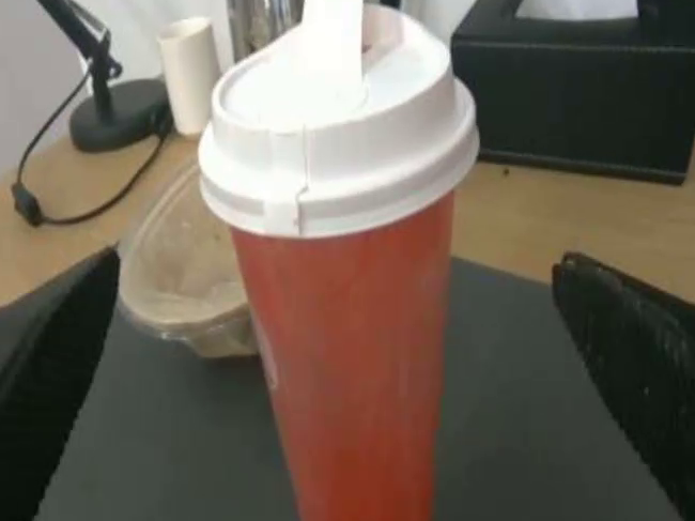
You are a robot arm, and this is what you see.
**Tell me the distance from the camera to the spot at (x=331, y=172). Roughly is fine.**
14 centimeters.

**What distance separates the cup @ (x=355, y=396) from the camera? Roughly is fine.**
17 centimeters.

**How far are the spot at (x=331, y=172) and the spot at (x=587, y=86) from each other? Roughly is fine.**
41 centimeters.

